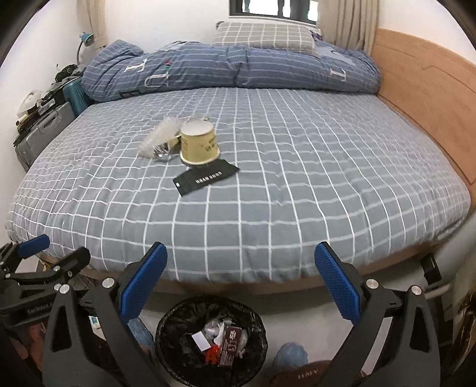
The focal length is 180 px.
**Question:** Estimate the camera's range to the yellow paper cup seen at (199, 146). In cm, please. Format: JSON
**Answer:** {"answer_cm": 33.5}

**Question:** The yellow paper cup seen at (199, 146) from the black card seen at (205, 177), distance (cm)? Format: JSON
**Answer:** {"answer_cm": 6.3}

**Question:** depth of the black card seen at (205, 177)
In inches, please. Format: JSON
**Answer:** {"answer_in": 12.9}

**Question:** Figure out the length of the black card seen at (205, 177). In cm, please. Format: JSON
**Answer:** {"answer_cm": 11.5}

